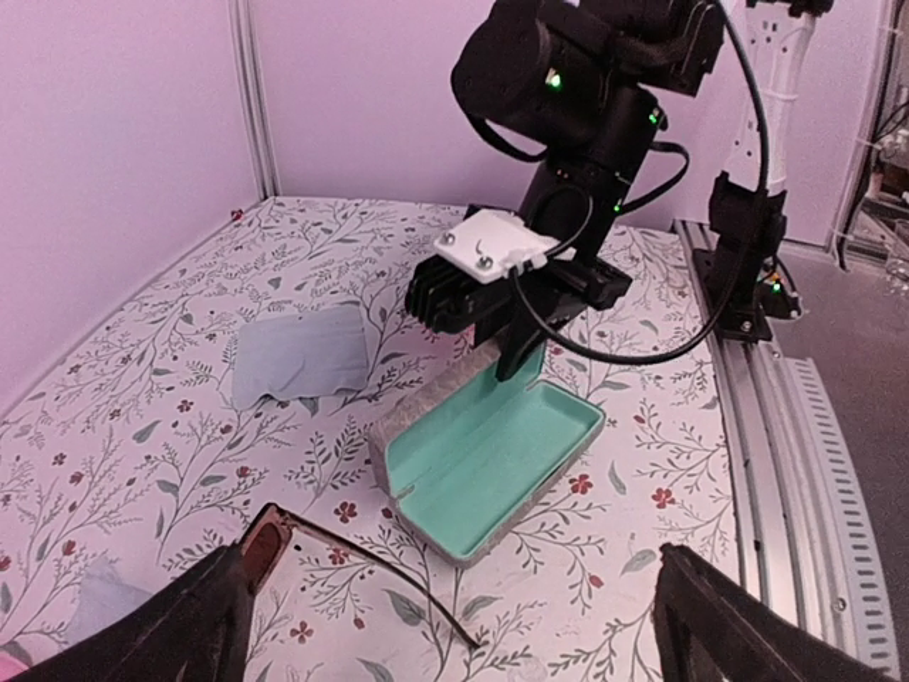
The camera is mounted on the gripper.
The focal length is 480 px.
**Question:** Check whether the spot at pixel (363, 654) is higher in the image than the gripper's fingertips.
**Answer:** No

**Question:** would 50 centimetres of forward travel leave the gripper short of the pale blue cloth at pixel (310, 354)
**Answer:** No

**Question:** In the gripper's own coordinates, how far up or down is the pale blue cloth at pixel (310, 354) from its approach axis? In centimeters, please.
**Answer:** Down: 12.7 centimetres

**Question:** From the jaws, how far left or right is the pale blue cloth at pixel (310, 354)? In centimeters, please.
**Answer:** Left: 13.7 centimetres

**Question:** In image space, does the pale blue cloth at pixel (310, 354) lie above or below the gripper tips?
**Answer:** Above

